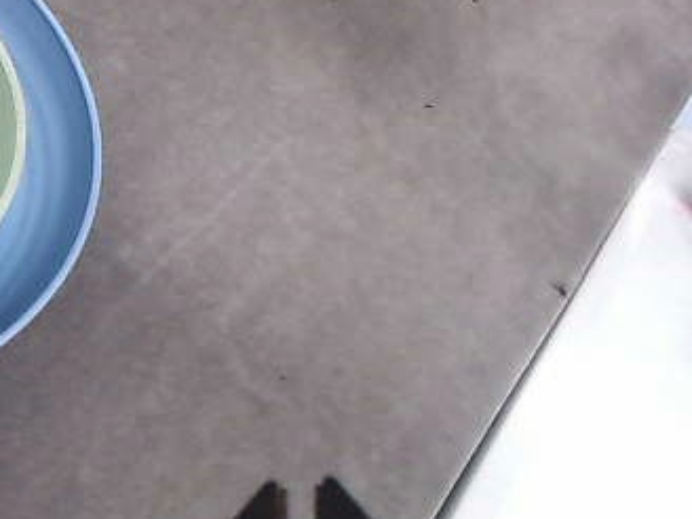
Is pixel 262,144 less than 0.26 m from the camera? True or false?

false

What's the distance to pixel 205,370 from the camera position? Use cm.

35.7 cm

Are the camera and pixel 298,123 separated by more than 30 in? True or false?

false

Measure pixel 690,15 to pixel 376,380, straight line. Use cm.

33.9 cm

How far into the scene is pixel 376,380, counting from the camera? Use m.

0.389 m

